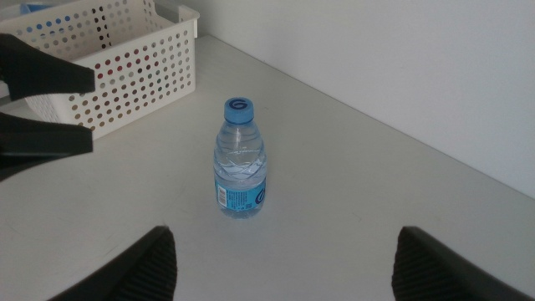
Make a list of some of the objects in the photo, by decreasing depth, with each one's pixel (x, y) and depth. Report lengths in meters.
- white plastic basket: [142, 61]; 0.573 m
- clear plastic water bottle: [240, 157]; 0.417 m

